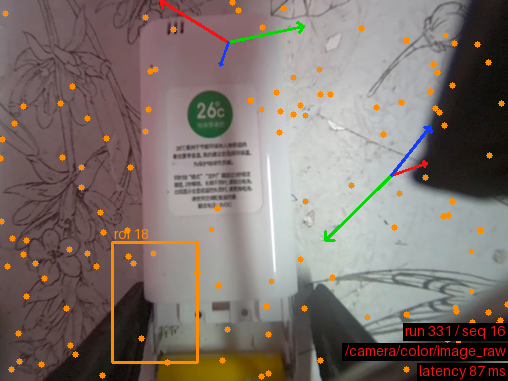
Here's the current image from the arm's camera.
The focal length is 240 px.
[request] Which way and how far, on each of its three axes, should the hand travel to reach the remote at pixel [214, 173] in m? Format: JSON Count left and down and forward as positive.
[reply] {"left_m": 0.004, "down_m": -0.046, "forward_m": 0.012}
